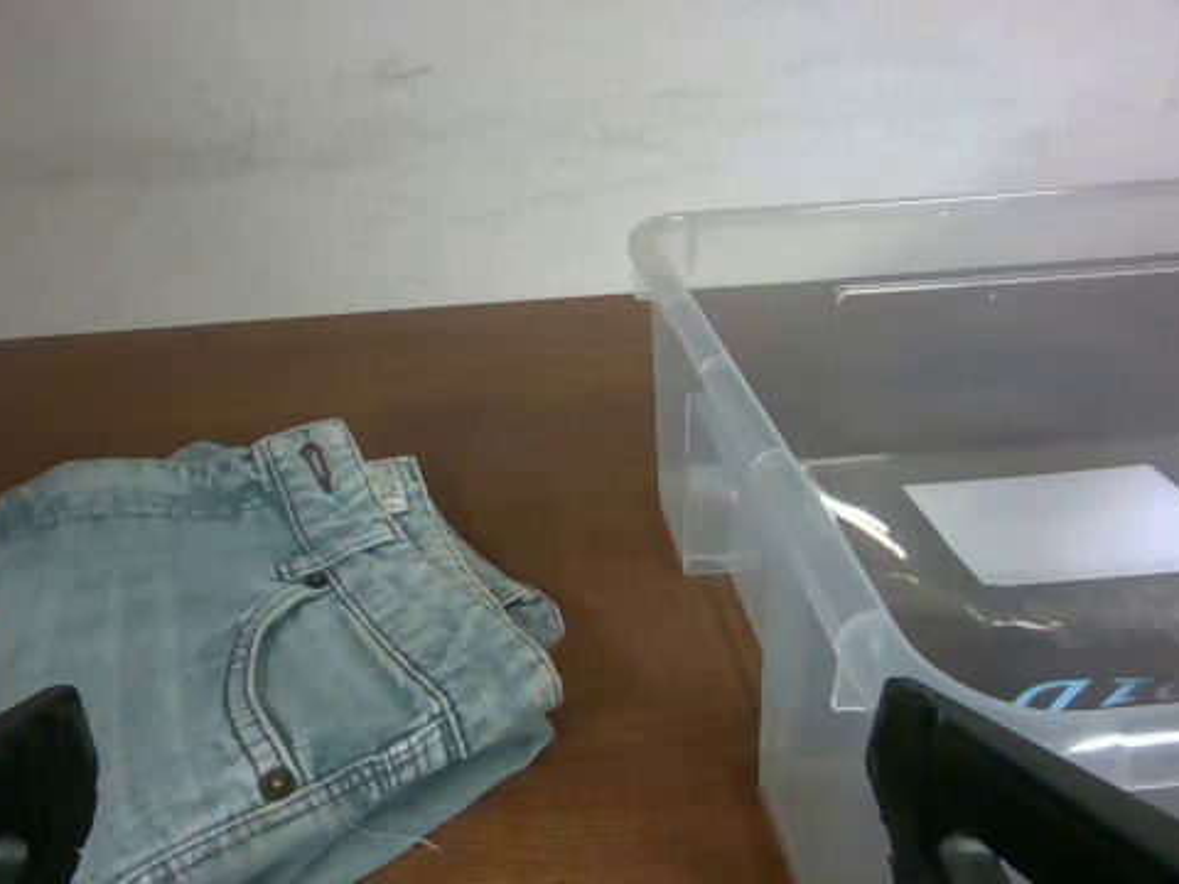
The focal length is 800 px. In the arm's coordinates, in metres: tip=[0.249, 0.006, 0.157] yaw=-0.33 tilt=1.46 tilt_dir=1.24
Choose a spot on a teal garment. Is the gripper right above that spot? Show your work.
Teal garment: pixel (298, 649)
Spot straight below the gripper: below the picture
Offset right in the picture ≈ -0.076 m
Offset up in the picture ≈ 0.141 m
Picture right, in the arm's axes = (cos(yaw), sin(yaw)) = (cos(-0.33), sin(-0.33)) = (0.946, -0.324)
Picture up, in the arm's axes = (-sin(yaw), cos(yaw)) = (0.324, 0.946)
Move = offset right · picture right + offset up · picture up = -0.076 · (0.946, -0.324) + 0.141 · (0.324, 0.946) = (-0.026, 0.158) m
Goal = tip + move = (0.249, 0.006) + (-0.026, 0.158) = (0.223, 0.164) m
Length of the move = √((-0.026)² + 0.158²) = 0.160 m
Lined up (within 0.02 m)? 0.160 ≥ 0.02, so no
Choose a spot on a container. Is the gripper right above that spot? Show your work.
Container: pixel (964, 369)
Spot straight below the gripper: below the picture
Offset right in the picture ≈ 0.223 m
Offset up in the picture ≈ 0.277 m
Picture right, in the arm's axes = (cos(yaw), sin(yaw)) = (cos(-0.33), sin(-0.33)) = (0.946, -0.324)
Picture up, in the arm's axes = (-sin(yaw), cos(yaw)) = (0.324, 0.946)
Move = offset right · picture right + offset up · picture up = 0.223 · (0.946, -0.324) + 0.277 · (0.324, 0.946) = (0.301, 0.190) m
Goal = tip + move = (0.249, 0.006) + (0.301, 0.190) = (0.550, 0.196) m
Length of the move = √(0.301² + 0.190²) = 0.356 m
Lined up (within 0.02 m)? 0.356 ≥ 0.02, so no
